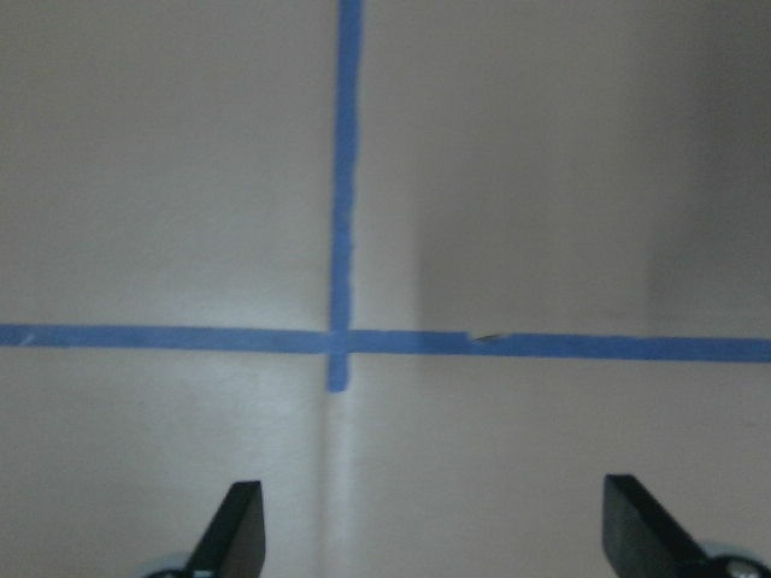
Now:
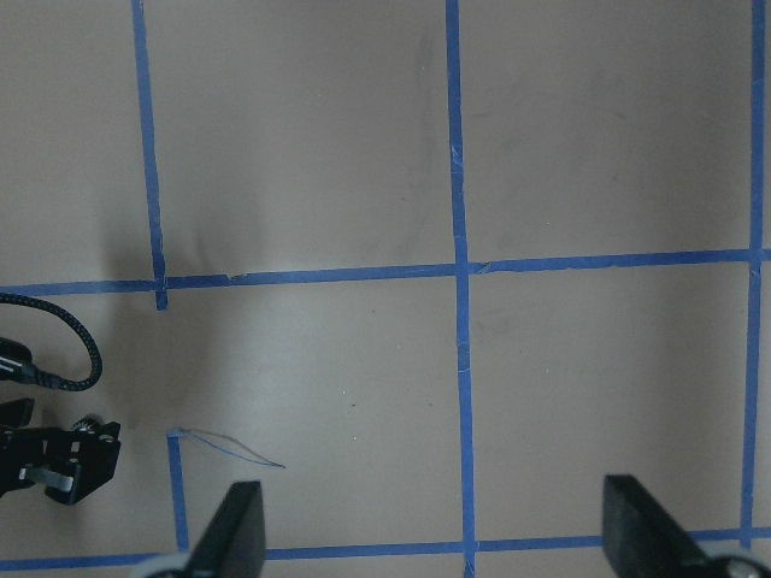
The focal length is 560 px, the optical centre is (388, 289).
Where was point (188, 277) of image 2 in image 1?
[394, 330]
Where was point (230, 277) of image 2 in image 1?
[473, 339]
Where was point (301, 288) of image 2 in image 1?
[615, 365]
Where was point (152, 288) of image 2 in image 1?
[323, 348]
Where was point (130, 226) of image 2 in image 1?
[292, 227]
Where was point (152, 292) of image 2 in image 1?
[323, 355]
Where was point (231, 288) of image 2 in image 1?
[475, 357]
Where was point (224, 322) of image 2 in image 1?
[456, 419]
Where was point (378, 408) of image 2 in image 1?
out of view
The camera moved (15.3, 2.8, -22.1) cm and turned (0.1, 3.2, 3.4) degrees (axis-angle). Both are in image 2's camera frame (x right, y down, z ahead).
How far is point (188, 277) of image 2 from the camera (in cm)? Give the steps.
Same point in image 1: (394, 330)
Lens distortion: small
Without the rotation = (394, 330) rotated by (-0.1, -3.2, -3.4) degrees = (365, 332)
Parallax in x = 365 - 188 = 177 px
Pixels from centre = 365 - 388 = -23 px
Depth = (focal length * move right - pixels from centre * move ahead) / parallax = (560 * 15.3 - (-23) * (-22.1)) / 177 = (8568 - 508.3) / 177 = 8059.7 / 177 = 45.5 cm
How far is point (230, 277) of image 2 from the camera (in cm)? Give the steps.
Same point in image 1: (473, 339)
Lens distortion: small
Without the rotation = (473, 339) rotated by (-0.1, -3.2, -3.4) degrees = (444, 335)
Parallax in x = 444 - 230 = 214 px
Pixels from centre = 444 - 388 = 56 px
Depth = (focal length * move right - pixels from centre * move ahead) / parallax = (560 * 15.3 - 56 * (-22.1)) / 214 = (8568 - (-1237.6)) / 214 = 9805.6 / 214 = 45.8 cm
